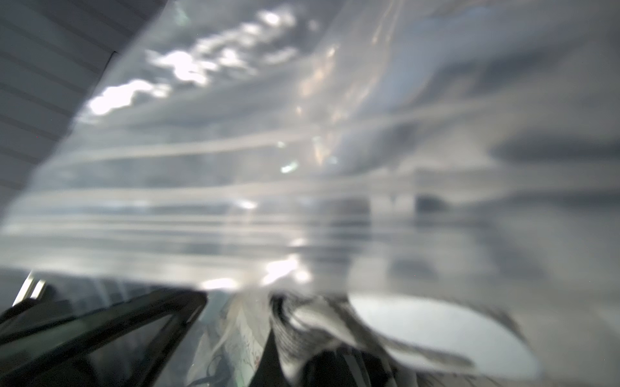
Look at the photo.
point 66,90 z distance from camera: 469 millimetres
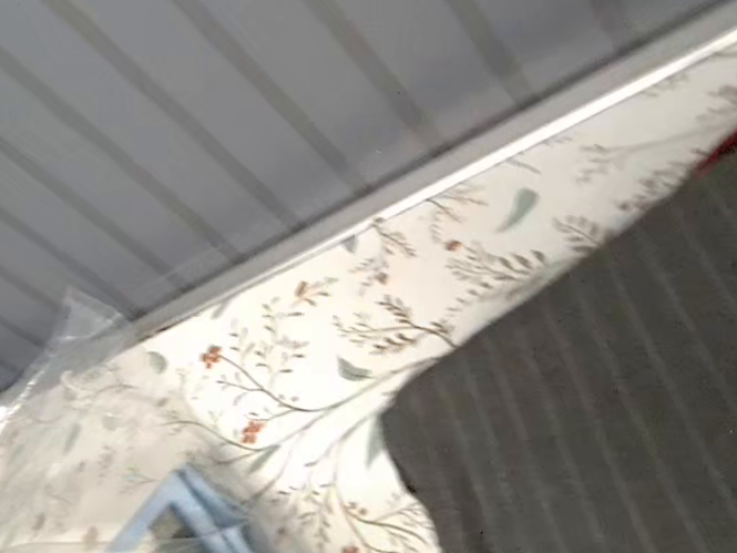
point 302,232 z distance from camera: 521 millimetres
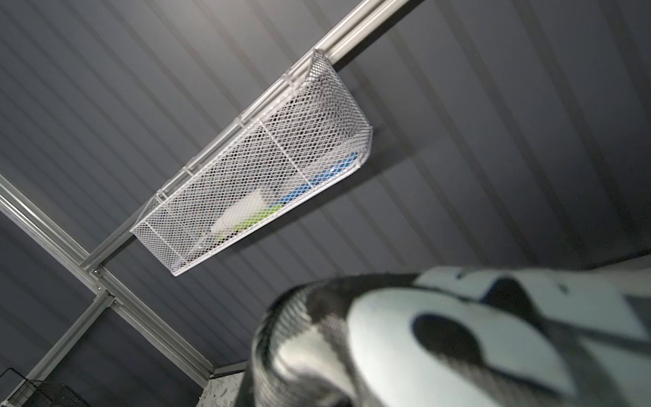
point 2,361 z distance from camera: 561 millimetres
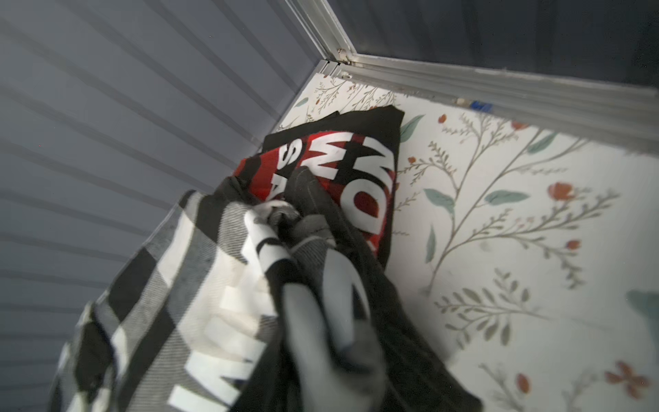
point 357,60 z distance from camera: 380 millimetres
